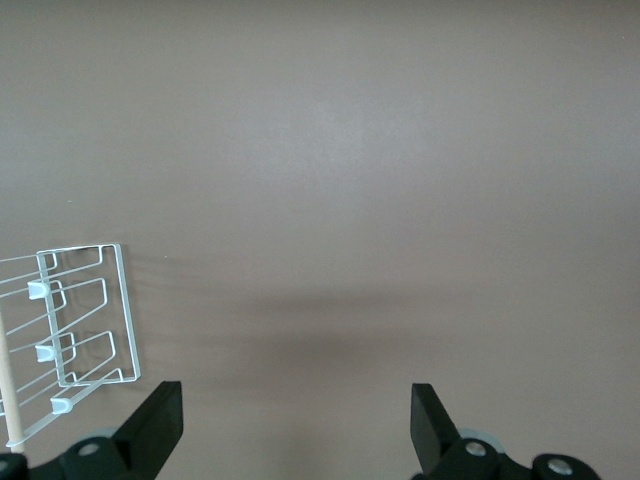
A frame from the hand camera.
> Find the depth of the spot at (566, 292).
approx. 0.594 m
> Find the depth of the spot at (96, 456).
approx. 0.101 m
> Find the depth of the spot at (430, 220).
approx. 0.591 m
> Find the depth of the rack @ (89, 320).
approx. 0.631 m
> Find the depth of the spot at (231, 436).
approx. 0.645 m
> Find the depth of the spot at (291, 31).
approx. 0.568 m
